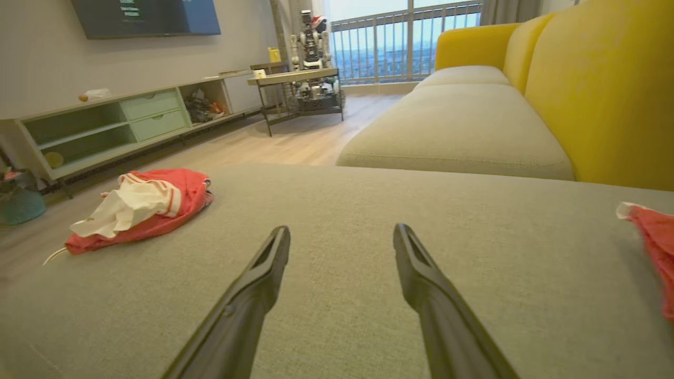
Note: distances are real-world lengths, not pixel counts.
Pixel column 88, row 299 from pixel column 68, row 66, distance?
Somewhere around 236 centimetres.

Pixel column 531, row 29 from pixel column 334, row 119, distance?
Somewhere around 171 centimetres.

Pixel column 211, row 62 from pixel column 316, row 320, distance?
Somewhere around 321 centimetres.

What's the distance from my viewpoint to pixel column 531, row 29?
It's roughly 135 centimetres from the lens.

